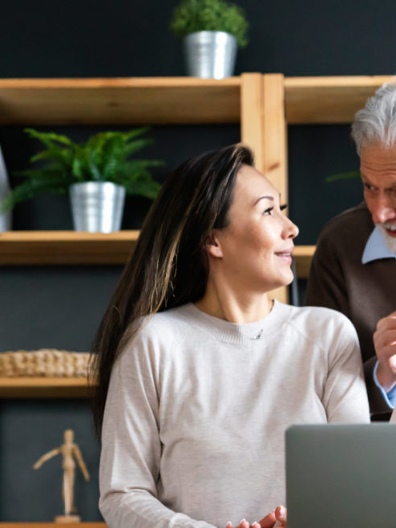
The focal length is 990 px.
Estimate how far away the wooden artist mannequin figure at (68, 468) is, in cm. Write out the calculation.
Edge pixels: (70, 429), (57, 523)
True span ≈ 27.2 cm
Span in the image = √((70 − 57)² + (523 − 429)²) = 95 px
Distance from the camera = focal length × true span / span in the image = 990 × 27.2 / 95 = 283.5 cm
